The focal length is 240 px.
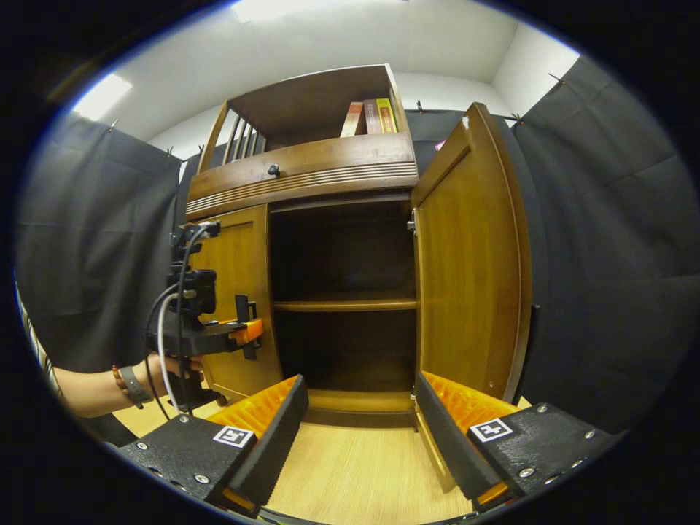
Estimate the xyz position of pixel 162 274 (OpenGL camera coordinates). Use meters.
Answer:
(-1.040, -0.066, -0.988)

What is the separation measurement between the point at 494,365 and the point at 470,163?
0.613ft

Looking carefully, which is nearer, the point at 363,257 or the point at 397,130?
the point at 397,130

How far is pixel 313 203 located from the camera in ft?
1.47

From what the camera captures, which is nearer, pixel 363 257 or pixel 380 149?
pixel 380 149

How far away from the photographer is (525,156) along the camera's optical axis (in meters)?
0.80

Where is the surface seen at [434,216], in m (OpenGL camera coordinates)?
(0.112, 0.070, -0.289)

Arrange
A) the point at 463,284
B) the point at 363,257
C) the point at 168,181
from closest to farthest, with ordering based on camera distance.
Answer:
the point at 463,284 → the point at 363,257 → the point at 168,181

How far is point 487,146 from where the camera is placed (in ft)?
0.42

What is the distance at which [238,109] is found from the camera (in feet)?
2.20

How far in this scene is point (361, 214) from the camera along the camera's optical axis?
0.57 meters

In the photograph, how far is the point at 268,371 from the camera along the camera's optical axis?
1.484 ft

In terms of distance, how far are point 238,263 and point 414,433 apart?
24.32 inches

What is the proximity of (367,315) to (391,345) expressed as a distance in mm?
153

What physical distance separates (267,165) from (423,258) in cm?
40.9

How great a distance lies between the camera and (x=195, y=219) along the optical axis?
49.1 cm

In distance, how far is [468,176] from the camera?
17.4 cm

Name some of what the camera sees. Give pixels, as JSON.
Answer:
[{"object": "pale wooden floor", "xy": [358, 467]}]
